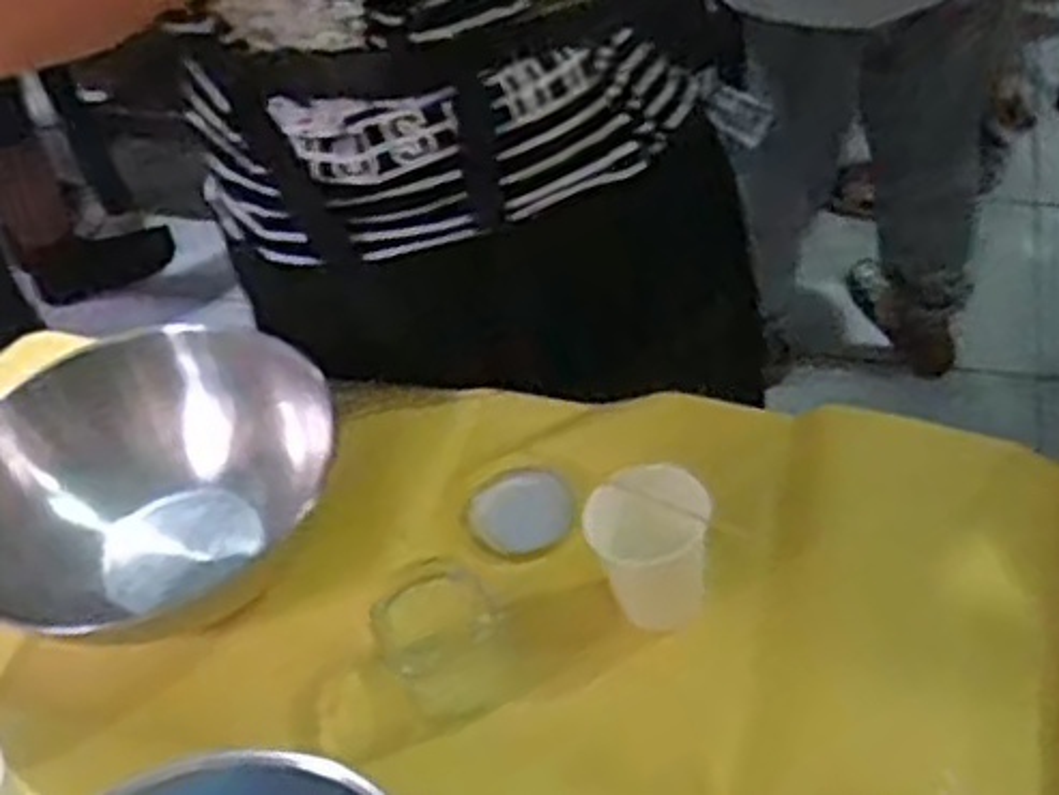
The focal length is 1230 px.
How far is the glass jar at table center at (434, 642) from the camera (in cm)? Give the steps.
Edges: (409, 569), (501, 703)
Actual span ≈ 9.6 cm
Apparent span = √((501 - 409)² + (703 - 569)²) = 163 px
Depth = focal length × actual span / apparent span = 1230 × 9.6 / 163 = 72.4 cm
